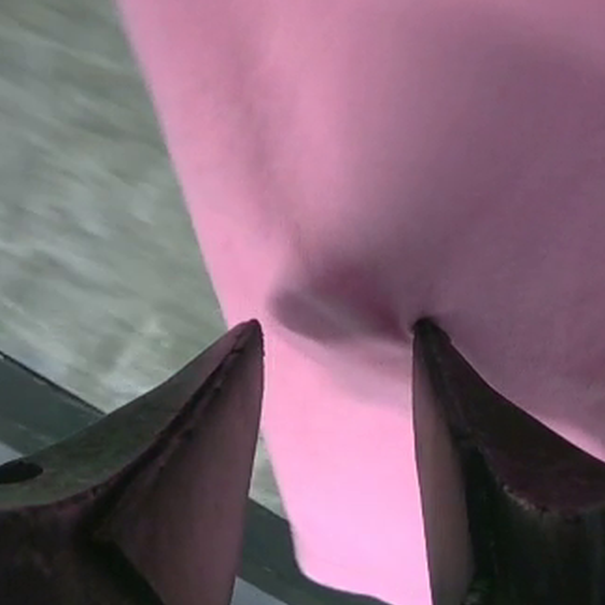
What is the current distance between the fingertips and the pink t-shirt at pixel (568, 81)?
7.4 cm
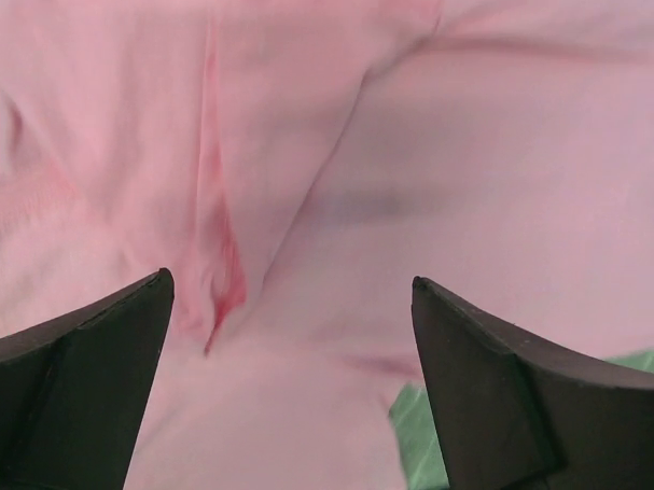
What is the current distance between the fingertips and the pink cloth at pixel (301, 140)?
9.4 cm
